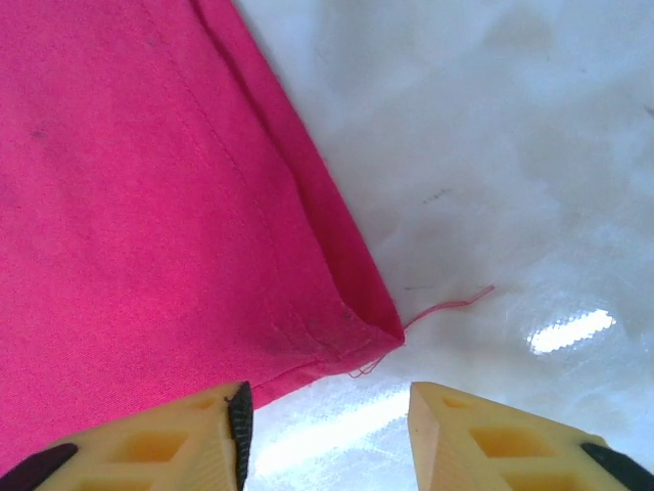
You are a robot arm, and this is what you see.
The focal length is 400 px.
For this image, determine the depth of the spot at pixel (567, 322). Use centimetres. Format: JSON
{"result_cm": 9.9}

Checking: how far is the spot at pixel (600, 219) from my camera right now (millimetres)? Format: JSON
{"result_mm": 94}

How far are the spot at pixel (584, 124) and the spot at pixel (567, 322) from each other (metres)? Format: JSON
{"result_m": 0.048}

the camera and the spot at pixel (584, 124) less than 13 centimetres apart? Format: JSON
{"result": true}

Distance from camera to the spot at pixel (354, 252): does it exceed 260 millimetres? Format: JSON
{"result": false}

